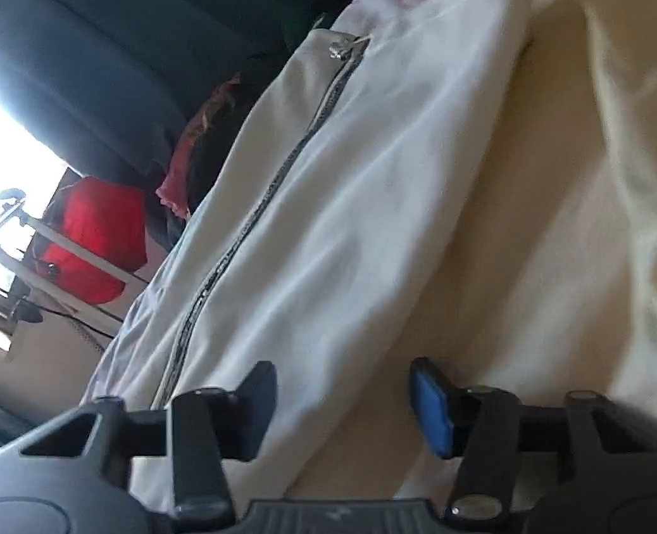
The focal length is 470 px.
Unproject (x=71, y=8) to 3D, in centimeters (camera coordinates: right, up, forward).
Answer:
(-81.1, 80.4, 115.0)

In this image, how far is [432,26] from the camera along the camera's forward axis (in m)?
0.22

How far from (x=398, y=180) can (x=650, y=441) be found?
0.14 metres

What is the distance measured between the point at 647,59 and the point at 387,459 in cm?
15.4

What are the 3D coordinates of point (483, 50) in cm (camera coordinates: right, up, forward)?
(6.2, 8.8, 17.0)

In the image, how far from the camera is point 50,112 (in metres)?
1.24

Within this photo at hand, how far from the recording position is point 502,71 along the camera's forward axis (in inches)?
6.41

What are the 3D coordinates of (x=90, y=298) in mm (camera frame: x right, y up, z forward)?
(-646, -84, 1165)

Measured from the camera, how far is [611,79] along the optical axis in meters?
0.12

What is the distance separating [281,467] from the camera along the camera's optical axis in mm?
157

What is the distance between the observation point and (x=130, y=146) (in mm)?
1329

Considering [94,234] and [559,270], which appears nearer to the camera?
[559,270]

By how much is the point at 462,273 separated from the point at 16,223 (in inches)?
51.84

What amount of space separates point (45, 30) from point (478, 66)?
1.51 metres

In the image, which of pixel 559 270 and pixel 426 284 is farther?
pixel 426 284

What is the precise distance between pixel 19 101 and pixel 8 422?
1233mm

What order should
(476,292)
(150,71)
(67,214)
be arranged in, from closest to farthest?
(476,292), (67,214), (150,71)

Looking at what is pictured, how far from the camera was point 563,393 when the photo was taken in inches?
4.03

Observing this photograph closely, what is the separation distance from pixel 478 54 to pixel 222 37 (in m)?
1.37

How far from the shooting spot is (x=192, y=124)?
129.6cm

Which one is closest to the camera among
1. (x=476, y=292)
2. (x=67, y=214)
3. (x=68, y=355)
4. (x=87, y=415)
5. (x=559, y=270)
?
(x=87, y=415)

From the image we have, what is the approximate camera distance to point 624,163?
112 mm
